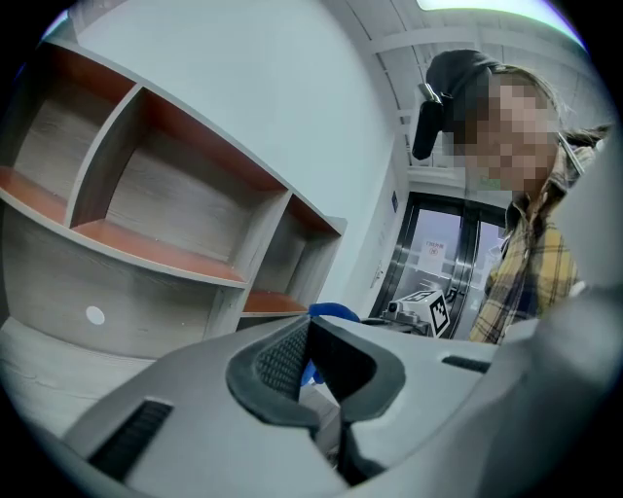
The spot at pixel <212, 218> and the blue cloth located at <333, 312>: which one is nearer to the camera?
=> the blue cloth located at <333, 312>
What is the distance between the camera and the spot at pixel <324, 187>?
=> about 55.5 centimeters
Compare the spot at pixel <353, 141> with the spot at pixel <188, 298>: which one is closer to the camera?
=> the spot at pixel <188, 298>
